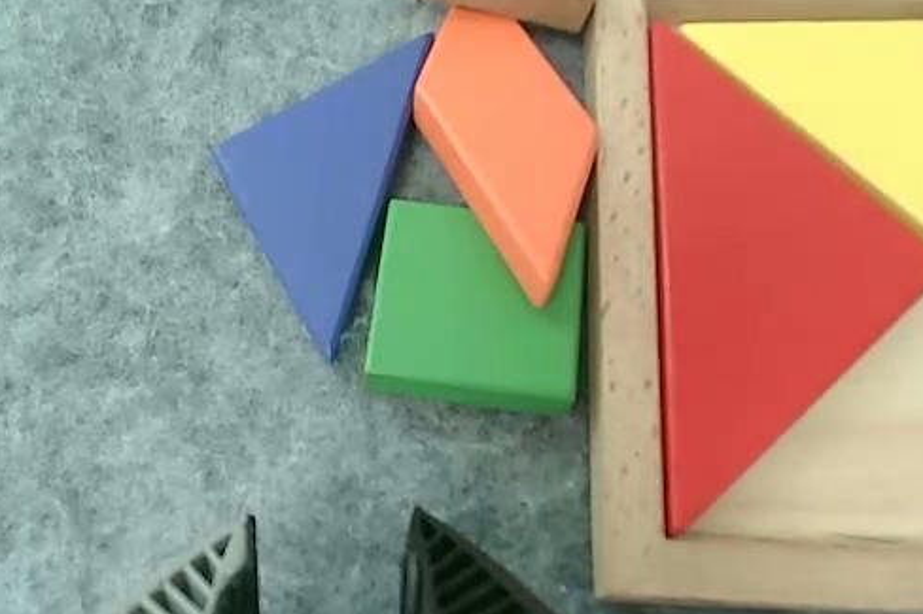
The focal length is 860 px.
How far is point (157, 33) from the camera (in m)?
0.165
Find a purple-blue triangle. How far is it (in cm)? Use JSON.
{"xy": [314, 180], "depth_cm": 15.0}
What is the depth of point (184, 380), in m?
0.150
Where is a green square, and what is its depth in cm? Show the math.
Location: (477, 329)
Edge pixels: (375, 293), (583, 322)
Size in the image = sqrt((583 - 375)^2 + (322 - 293)^2) = 210 px
Actual size: about 3.4 cm
Distance = focal length * actual size / size in the image = 860 * 3.4 / 210 = 13.9 cm
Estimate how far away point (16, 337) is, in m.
0.153
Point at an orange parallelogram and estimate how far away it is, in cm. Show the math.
Location: (507, 136)
Edge pixels: (456, 184), (581, 102)
Size in the image = sqrt((581 - 456)^2 + (184 - 102)^2) = 149 px
Actual size: about 2.5 cm
Distance = focal length * actual size / size in the image = 860 * 2.5 / 149 = 14.4 cm
